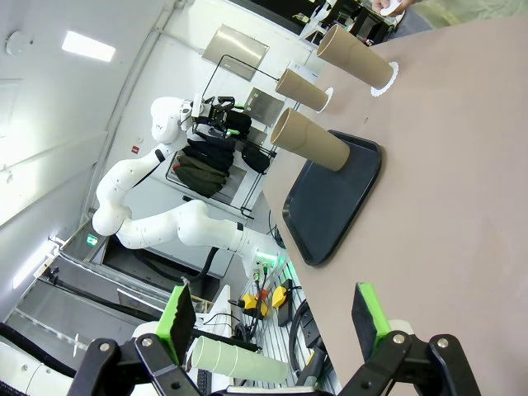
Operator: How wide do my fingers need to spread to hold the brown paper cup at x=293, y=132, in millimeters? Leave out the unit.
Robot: 68
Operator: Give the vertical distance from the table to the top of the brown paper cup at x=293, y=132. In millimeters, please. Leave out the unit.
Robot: 159
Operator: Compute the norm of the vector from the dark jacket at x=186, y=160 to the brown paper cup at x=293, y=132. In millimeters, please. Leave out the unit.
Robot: 3771
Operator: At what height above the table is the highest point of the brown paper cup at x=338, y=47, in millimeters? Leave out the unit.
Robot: 159
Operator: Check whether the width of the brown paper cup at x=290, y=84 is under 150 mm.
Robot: Yes.
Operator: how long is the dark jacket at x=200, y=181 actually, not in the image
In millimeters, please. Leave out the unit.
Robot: 739
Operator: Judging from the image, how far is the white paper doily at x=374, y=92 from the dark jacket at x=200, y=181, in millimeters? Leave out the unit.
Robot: 3811
